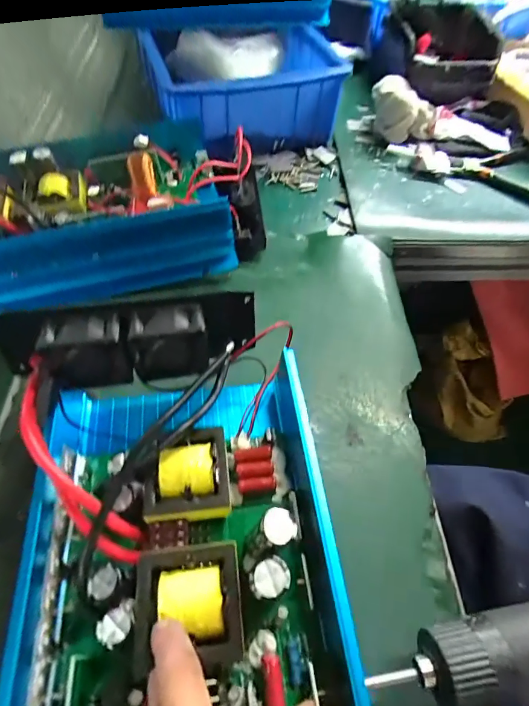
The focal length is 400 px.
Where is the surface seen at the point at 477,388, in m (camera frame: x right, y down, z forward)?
(0.564, 0.093, 1.045)

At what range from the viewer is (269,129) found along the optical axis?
1.426ft

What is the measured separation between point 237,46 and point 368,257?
0.895 ft

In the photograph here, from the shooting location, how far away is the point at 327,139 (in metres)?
0.46

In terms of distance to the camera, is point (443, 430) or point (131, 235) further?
point (443, 430)

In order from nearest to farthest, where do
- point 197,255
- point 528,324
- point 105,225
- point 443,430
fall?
point 105,225 → point 197,255 → point 528,324 → point 443,430

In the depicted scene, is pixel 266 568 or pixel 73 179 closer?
pixel 266 568

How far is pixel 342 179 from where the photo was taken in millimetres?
434

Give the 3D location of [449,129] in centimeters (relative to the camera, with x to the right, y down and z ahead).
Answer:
(22.3, -26.9, 47.6)

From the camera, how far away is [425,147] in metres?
0.46

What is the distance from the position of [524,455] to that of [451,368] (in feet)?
1.10

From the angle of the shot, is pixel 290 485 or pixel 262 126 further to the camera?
pixel 262 126

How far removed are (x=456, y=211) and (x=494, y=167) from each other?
0.09m

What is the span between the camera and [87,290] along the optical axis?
0.33 m

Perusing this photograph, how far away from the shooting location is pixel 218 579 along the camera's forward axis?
0.18 metres

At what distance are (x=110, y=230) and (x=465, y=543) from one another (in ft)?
1.25

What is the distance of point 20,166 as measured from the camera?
331 mm

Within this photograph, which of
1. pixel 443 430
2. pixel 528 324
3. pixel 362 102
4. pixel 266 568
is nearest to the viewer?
pixel 266 568

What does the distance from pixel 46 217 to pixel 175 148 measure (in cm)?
14.4

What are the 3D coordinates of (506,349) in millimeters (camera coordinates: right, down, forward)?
(591, -8, 968)

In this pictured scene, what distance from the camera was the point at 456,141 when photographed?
47.3 cm

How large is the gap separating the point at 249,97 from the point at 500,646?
0.45m

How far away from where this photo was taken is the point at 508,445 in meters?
1.06
